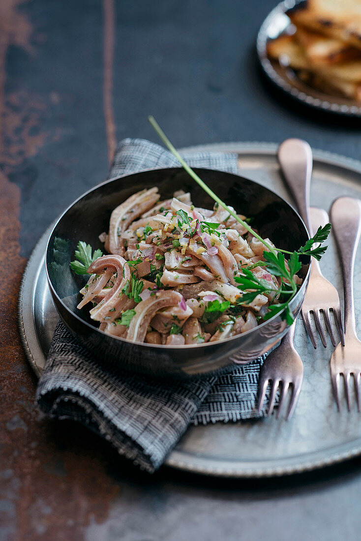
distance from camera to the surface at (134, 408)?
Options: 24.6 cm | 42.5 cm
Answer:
42.5 cm
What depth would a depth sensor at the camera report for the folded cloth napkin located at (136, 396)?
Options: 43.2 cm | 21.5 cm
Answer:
43.2 cm
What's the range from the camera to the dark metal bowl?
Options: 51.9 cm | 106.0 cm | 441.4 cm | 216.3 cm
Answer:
51.9 cm
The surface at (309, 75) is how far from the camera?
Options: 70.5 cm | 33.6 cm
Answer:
70.5 cm
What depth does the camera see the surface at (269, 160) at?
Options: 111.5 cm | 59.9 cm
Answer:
59.9 cm
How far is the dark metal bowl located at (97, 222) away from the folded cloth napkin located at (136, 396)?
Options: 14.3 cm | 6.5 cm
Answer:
14.3 cm
